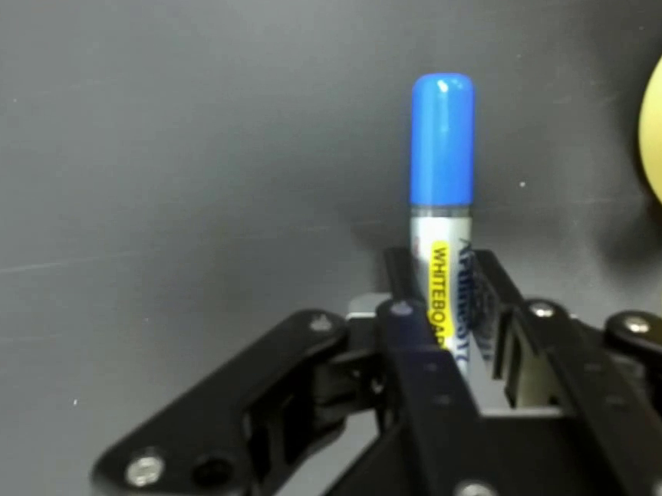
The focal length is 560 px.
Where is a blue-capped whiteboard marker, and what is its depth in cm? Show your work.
Pixel: (442, 146)
Edges: (411, 222), (470, 223)
Apparent size = √((470 - 411)² + (223 - 222)²) = 59 px
True size ≈ 1.7 cm
Distance = focal length × true size / apparent size = 560 × 1.7 / 59 = 16.1 cm
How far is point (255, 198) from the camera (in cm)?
19.7
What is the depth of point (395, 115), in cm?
19.2
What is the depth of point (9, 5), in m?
0.187
